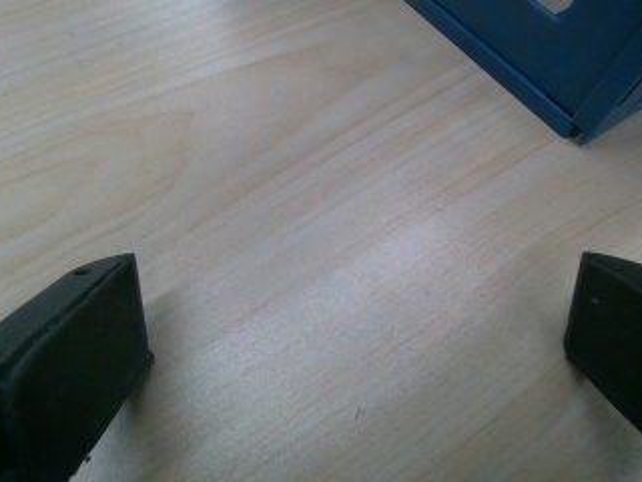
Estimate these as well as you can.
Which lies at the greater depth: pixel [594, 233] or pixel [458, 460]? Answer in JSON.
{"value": "pixel [594, 233]"}
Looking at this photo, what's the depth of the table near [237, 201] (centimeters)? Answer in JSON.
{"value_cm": 11.2}
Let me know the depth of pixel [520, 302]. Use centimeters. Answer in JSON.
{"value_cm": 10.2}
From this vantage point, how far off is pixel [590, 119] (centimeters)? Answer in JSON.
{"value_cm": 11.5}
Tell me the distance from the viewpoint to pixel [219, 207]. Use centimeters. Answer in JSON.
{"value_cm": 11.1}
